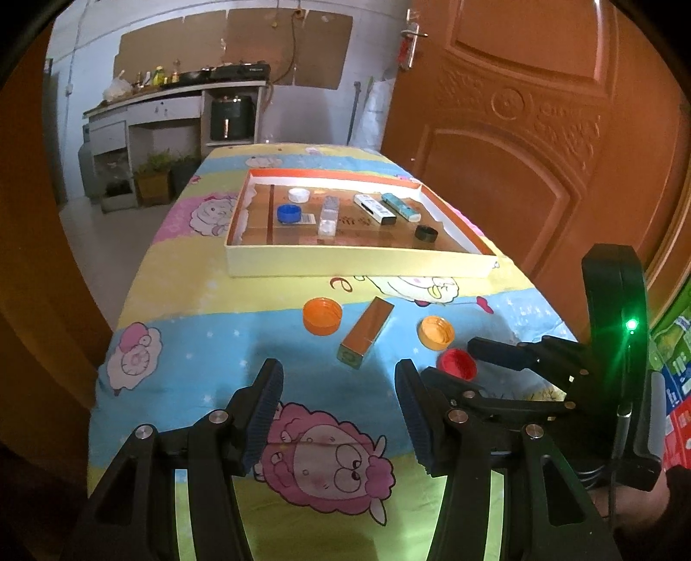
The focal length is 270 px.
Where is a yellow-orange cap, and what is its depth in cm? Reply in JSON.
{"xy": [435, 331], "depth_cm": 21.4}
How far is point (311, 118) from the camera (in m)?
1.649
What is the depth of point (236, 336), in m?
0.185
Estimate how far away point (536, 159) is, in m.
0.430
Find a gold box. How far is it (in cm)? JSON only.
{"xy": [367, 332], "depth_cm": 18.9}
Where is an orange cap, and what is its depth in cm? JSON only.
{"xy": [322, 317], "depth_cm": 20.2}
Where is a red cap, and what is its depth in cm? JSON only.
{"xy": [457, 364], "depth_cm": 18.9}
